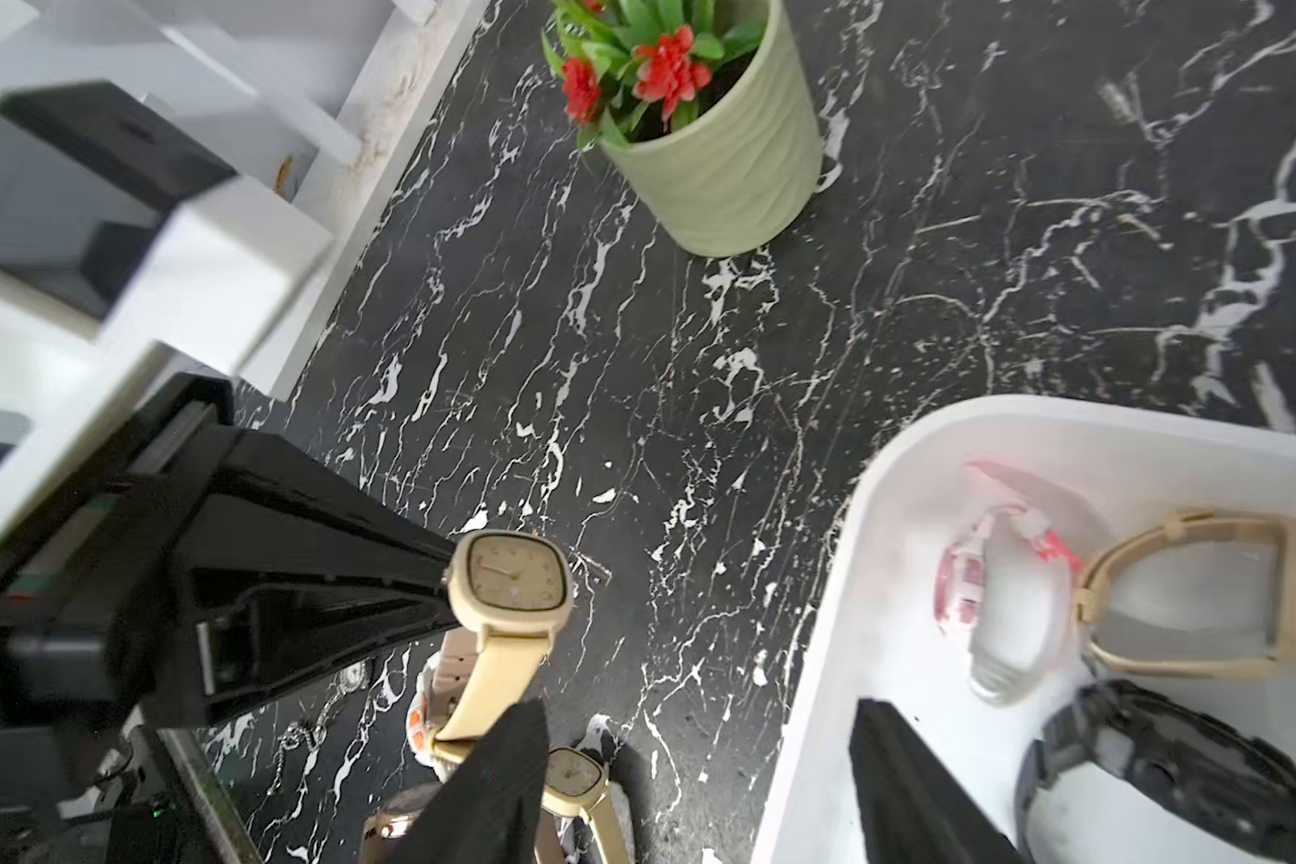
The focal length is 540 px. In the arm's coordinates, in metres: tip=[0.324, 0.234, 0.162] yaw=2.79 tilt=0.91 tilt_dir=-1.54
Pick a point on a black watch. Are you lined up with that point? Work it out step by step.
Black watch: at (1226, 782)
Where the gripper would land if lowered vertically: (877, 680)
Gap right in the picture ≈ 0.093 m
Gap up in the picture ≈ -0.018 m
Picture right, in the arm's axes = (cos(yaw), sin(yaw)) = (cos(2.79), sin(2.79)) = (-0.939, 0.344)
Picture up, in the arm's axes = (-sin(yaw), cos(yaw)) = (-0.344, -0.939)
Move = gap right × picture right + gap up × picture up = 0.093 × (-0.939, 0.344) + (-0.018) × (-0.344, -0.939) = (-0.081, 0.049) m
Target = tip + move = (0.324, 0.234) + (-0.081, 0.049) = (0.243, 0.283) m
Distance to move = √((-0.081)² + 0.049²) = 0.095 m
Lined up (within 0.02 m)? 0.095 ≥ 0.02, so no
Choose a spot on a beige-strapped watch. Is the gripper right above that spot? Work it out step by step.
Beige-strapped watch: at (1188, 526)
Where the gripper would land if lowered vertically: (877, 680)
Gap right in the picture ≈ 0.108 m
Gap up in the picture ≈ 0.048 m
Picture right, in the arm's axes = (cos(yaw), sin(yaw)) = (cos(2.79), sin(2.79)) = (-0.939, 0.344)
Picture up, in the arm's axes = (-sin(yaw), cos(yaw)) = (-0.344, -0.939)
Move = gap right × picture right + gap up × picture up = 0.108 × (-0.939, 0.344) + 0.048 × (-0.344, -0.939) = (-0.118, -0.008) m
Target = tip + move = (0.324, 0.234) + (-0.118, -0.008) = (0.206, 0.226) m
Distance to move = √((-0.118)² + (-0.008)²) = 0.118 m
Lined up (within 0.02 m)? 0.118 ≥ 0.02, so no
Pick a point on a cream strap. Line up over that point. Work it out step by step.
Cream strap: at (510, 657)
Where the gripper would land if lowered vertically: (877, 680)
Gap right in the picture ≈ -0.078 m
Gap up in the picture ≈ 0.009 m
Picture right, in the arm's axes = (cos(yaw), sin(yaw)) = (cos(2.79), sin(2.79)) = (-0.939, 0.344)
Picture up, in the arm's axes = (-sin(yaw), cos(yaw)) = (-0.344, -0.939)
Move = gap right × picture right + gap up × picture up = -0.078 × (-0.939, 0.344) + 0.009 × (-0.344, -0.939) = (0.070, -0.035) m
Target = tip + move = (0.324, 0.234) + (0.070, -0.035) = (0.394, 0.199) m
Distance to move = √(0.070² + (-0.035)²) = 0.078 m
Already lined up (within 0.02 m)? 0.078 ≥ 0.02, so no
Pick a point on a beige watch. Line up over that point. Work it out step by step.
Beige watch: at (510, 583)
Where the gripper would land if lowered vertically: (877, 680)
Gap right in the picture ≈ -0.079 m
Gap up in the picture ≈ 0.027 m
Picture right, in the arm's axes = (cos(yaw), sin(yaw)) = (cos(2.79), sin(2.79)) = (-0.939, 0.344)
Picture up, in the arm's axes = (-sin(yaw), cos(yaw)) = (-0.344, -0.939)
Move = gap right × picture right + gap up × picture up = -0.079 × (-0.939, 0.344) + 0.027 × (-0.344, -0.939) = (0.065, -0.053) m
Target = tip + move = (0.324, 0.234) + (0.065, -0.053) = (0.389, 0.181) m
Distance to move = √(0.065² + (-0.053)²) = 0.084 m
Already lined up (within 0.02 m)? 0.084 ≥ 0.02, so no
